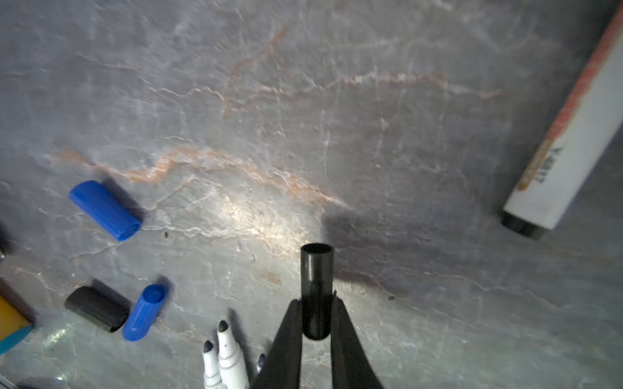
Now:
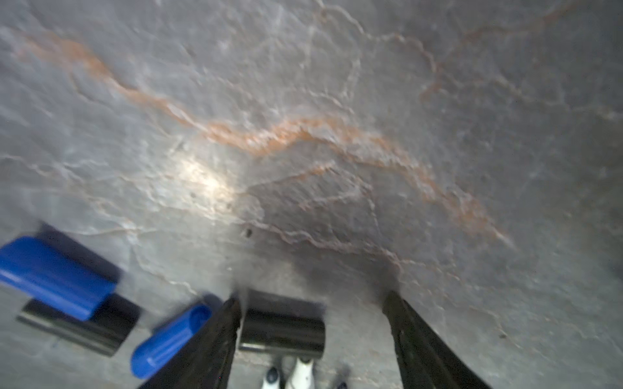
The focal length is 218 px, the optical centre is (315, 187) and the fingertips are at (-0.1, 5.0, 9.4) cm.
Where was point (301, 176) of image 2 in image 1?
[180, 189]
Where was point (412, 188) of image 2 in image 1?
[246, 178]
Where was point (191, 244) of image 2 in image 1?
[141, 249]
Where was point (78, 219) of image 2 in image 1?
[89, 245]
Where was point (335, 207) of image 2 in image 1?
[206, 205]
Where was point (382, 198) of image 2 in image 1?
[231, 191]
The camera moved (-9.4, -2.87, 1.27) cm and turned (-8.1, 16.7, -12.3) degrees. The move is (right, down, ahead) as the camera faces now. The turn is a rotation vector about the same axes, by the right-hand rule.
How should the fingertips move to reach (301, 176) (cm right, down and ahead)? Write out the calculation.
In image 1: (180, 189)
Lens distortion: small
With the camera's turn undone = (180, 189) rotated by (8.1, -16.7, 12.3) degrees = (72, 108)
Shift in x = 72 - 301 = -229 px
Pixels from centre = 72 - 315 = -243 px
Depth = (focal length · move right - pixels from centre · move ahead) / shift = (218 · (-9.4) - (-243) · 1.27) / (-229) = (-2049.2 - (-308.61)) / (-229) = -1740.59 / (-229) = 7.6 cm
Right of the camera = (x - centre x) · depth / focal length = (301 - 315) · 7.6 / 218 = -0.5 cm
Down from the camera = (y - centre y) · depth / focal length = (176 - 187) · 7.6 / 218 = -0.4 cm
Offset = (right, down, depth) - fingertips = (-0.5, -0.4, 7.6) - (-0.1, 5.0, 9.4) = (-0.4, -5.4, -1.8) cm
Between the fingers? no
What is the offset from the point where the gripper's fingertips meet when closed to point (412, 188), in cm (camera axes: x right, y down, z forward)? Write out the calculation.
In image 1: (246, 178)
Lens distortion: small
With the camera's turn undone = (246, 178) rotated by (8.1, -16.7, 12.3) degrees = (172, 118)
Shift in x = 172 - 412 = -240 px
Pixels from centre = 172 - 315 = -143 px
Depth = (focal length · move right - pixels from centre · move ahead) / shift = (218 · (-9.4) - (-143) · 1.27) / (-240) = (-2049.2 - (-181.61)) / (-240) = -1867.59 / (-240) = 7.8 cm
Right of the camera = (x - centre x) · depth / focal length = (412 - 315) · 7.8 / 218 = 3.5 cm
Down from the camera = (y - centre y) · depth / focal length = (188 - 187) · 7.8 / 218 = 0.0 cm
Offset = (right, down, depth) - fingertips = (3.5, 0.0, 7.8) - (-0.1, 5.0, 9.4) = (3.6, -5.0, -1.6) cm
Between the fingers? no
